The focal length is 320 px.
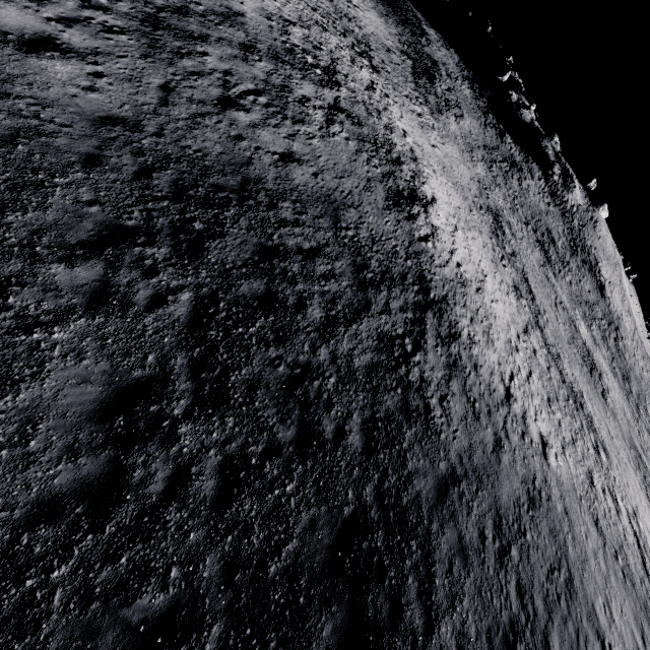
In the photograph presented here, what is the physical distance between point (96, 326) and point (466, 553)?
37.6 ft

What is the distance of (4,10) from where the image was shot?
8.98m

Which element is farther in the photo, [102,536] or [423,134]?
[423,134]

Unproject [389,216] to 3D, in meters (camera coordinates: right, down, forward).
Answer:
(3.37, -5.65, 16.98)

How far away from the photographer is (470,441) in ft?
40.1

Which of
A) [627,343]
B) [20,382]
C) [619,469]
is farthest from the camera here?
[627,343]

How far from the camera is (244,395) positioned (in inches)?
316

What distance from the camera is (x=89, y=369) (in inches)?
259

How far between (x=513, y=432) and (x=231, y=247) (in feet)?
46.4

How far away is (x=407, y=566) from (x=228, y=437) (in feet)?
18.5

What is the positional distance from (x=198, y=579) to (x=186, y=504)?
128 cm

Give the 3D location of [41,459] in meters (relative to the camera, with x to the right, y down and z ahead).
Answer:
(-4.87, 2.31, 5.57)

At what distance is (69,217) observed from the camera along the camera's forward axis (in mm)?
7664

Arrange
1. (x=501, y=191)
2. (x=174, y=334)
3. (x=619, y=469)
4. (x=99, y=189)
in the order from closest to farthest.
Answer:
(x=174, y=334) → (x=99, y=189) → (x=619, y=469) → (x=501, y=191)

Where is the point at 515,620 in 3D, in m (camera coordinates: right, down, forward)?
(5.47, 8.47, 9.33)

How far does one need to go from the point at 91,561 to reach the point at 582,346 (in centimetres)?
4814

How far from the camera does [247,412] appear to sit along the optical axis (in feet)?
25.8

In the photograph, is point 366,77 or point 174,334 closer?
point 174,334

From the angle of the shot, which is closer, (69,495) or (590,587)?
(69,495)

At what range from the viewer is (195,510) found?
641 cm

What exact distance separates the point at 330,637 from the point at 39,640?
4.97 metres

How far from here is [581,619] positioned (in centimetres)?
1119

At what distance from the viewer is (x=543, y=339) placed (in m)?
27.8
